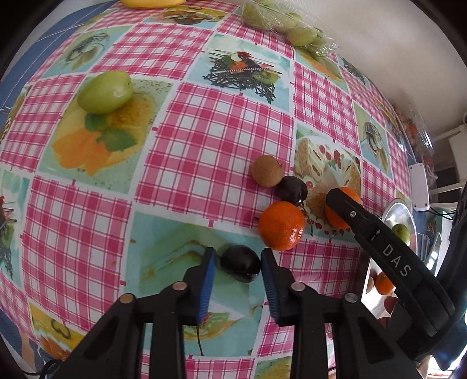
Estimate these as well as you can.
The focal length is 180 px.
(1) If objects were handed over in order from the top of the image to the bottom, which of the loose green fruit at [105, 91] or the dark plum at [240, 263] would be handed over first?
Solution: the loose green fruit
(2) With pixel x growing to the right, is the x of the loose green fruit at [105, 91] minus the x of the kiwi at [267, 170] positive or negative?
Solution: negative
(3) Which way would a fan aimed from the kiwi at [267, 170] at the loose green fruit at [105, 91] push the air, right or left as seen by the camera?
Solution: left
